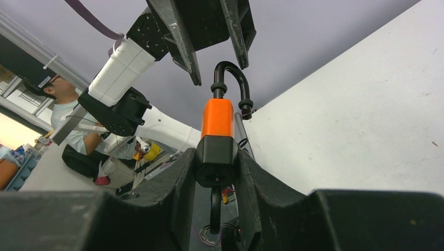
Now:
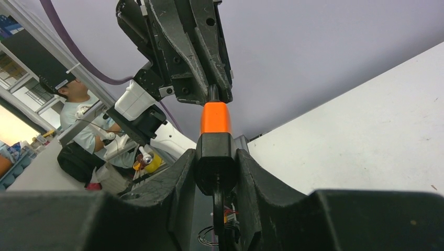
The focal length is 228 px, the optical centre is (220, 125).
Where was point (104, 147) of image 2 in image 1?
[103, 140]
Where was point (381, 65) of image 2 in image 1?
[375, 21]
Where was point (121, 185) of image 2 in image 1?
[128, 176]
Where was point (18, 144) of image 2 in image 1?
[21, 147]
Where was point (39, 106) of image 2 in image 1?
[35, 107]
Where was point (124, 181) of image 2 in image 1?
[131, 171]
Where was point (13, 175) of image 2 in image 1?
[22, 178]
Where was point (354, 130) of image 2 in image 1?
[349, 94]
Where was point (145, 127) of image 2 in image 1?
[129, 113]
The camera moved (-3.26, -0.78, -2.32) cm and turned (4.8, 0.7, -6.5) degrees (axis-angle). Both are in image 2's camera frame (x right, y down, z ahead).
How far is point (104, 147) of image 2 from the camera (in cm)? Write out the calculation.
Match in image 1: (103, 140)
Lens distortion: small
With the camera's turn undone = (103, 140) rotated by (-4.8, -0.7, 6.5) degrees = (97, 146)
Parallax in x = 97 − 104 = -7 px, too small to triangulate
Estimated depth ≈ 146.4 cm
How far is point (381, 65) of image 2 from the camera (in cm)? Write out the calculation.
Match in image 1: (375, 21)
Lens distortion: small
With the camera's turn undone = (375, 21) rotated by (-4.8, -0.7, 6.5) degrees = (376, 61)
Parallax in x = 376 − 381 = -5 px, too small to triangulate
Estimated depth ≈ 76.3 cm
